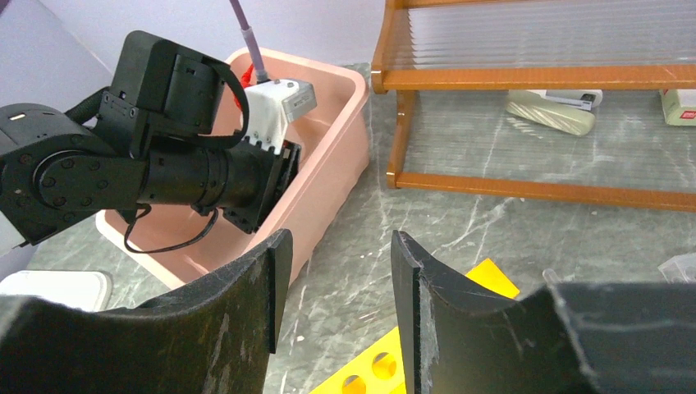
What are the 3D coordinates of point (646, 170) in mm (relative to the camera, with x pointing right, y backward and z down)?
(338, -408, -29)

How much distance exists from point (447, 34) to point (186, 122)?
11.01 inches

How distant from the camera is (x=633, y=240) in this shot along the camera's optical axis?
0.378 meters

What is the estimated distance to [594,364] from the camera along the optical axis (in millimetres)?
30

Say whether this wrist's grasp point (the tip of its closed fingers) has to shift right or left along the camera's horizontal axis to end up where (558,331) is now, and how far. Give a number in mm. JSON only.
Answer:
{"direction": "right", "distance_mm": 24}

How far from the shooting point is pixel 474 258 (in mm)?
412

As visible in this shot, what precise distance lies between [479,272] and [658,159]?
0.284m

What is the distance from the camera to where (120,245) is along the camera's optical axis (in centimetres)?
36.1

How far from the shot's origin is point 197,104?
0.257 metres

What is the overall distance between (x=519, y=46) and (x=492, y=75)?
53 mm

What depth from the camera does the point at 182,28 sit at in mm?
617

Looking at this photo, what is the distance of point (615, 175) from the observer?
1.360 ft

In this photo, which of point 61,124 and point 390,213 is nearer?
point 61,124

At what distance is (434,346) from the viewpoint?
0.068 m

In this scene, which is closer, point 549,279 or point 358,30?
point 549,279

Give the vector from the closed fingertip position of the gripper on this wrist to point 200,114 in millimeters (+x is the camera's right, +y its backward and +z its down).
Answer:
(-107, -112, -78)

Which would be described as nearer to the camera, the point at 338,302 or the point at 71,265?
the point at 338,302

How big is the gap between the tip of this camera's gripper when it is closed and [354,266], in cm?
30.3

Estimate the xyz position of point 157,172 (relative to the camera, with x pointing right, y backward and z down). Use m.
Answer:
(-0.143, -0.256, -0.016)

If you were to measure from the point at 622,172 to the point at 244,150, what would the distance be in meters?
0.428

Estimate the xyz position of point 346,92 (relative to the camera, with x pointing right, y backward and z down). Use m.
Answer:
(-0.009, -0.418, -0.121)

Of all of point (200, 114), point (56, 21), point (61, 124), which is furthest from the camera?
point (56, 21)

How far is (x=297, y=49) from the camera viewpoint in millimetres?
612

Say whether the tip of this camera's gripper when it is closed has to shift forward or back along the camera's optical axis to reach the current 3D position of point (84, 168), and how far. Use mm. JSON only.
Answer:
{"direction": "forward", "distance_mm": 59}

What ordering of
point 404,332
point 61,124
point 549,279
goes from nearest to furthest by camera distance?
point 404,332, point 61,124, point 549,279

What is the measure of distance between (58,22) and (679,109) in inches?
38.12

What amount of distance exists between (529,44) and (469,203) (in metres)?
0.188
